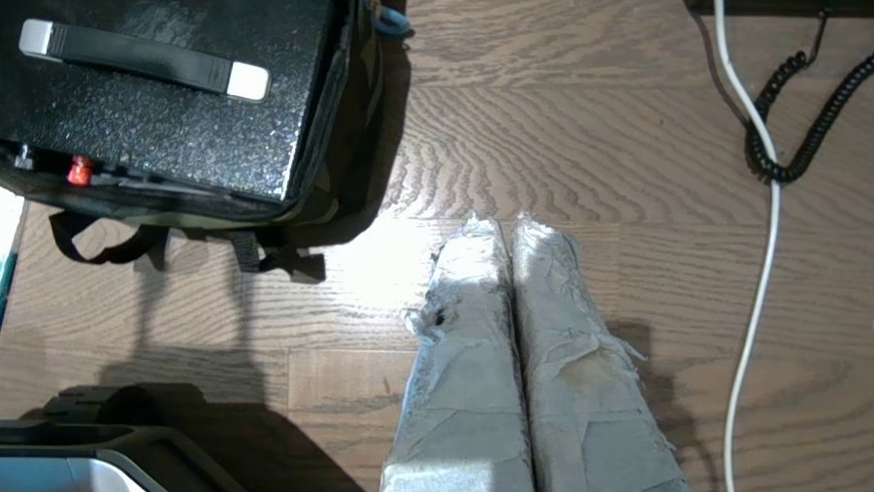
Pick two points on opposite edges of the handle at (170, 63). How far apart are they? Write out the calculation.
True span: about 19.8 cm
Opposite edges: (20, 34), (268, 83)
Span in pixels = sqrt((268 - 20)^2 + (83 - 34)^2) = 253 px
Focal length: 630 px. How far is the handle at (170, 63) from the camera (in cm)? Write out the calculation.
Depth = focal length * true span / span in pixels = 630 * 19.8 / 253 = 49.3 cm
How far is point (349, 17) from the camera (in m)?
0.478
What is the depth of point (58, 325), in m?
0.639
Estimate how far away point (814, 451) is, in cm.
61.9
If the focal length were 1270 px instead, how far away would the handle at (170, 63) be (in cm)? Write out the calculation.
Depth = focal length * true span / span in pixels = 1270 * 19.8 / 253 = 99.4 cm
